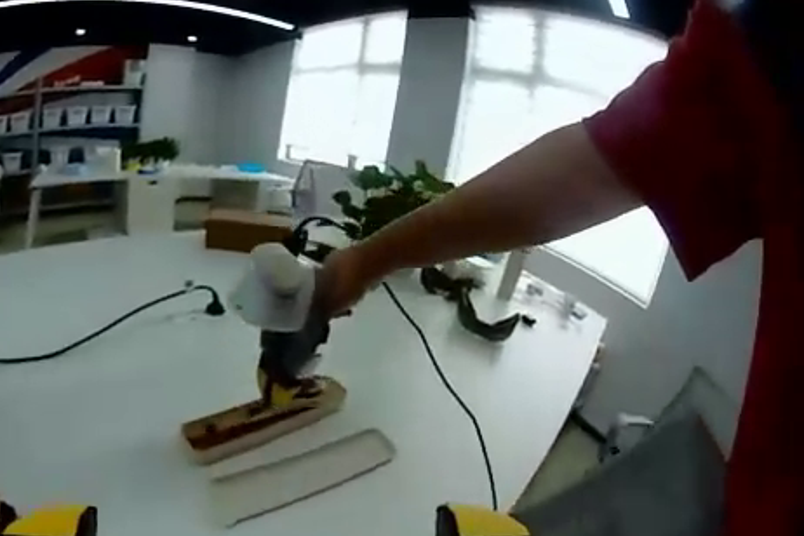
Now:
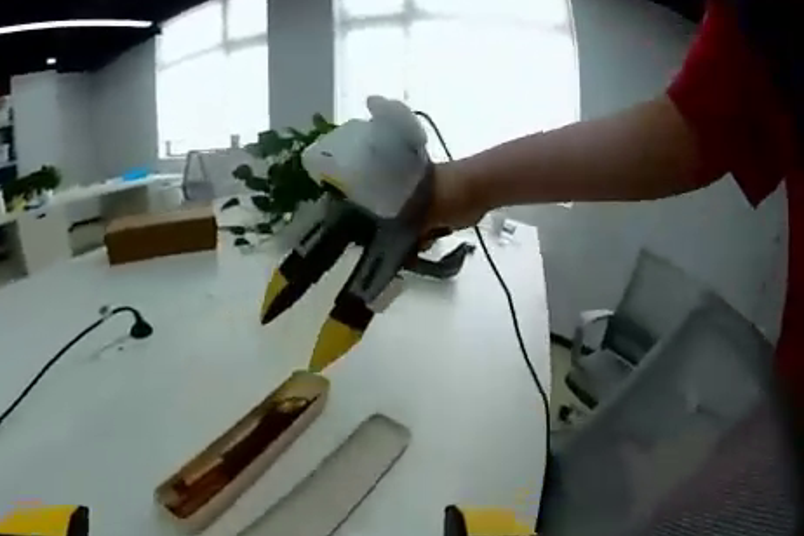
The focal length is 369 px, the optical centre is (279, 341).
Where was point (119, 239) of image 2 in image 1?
[218, 226]
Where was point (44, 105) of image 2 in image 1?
[177, 78]
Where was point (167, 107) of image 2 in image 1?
[295, 111]
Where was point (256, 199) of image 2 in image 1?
[347, 225]
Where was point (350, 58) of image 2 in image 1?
[474, 108]
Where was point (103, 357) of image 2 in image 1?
[176, 321]
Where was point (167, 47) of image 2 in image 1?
[305, 54]
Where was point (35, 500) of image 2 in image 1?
[89, 406]
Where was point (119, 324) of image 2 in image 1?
[197, 299]
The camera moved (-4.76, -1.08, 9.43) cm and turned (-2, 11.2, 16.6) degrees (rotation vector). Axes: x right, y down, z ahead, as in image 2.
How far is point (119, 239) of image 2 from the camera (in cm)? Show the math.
Match in image 1: (218, 226)
Lens distortion: too large to triangulate
Depth ≈ 85.8 cm
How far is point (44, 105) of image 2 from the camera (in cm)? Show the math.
Match in image 1: (177, 78)
Lens distortion: too large to triangulate
Depth ≈ 375.0 cm
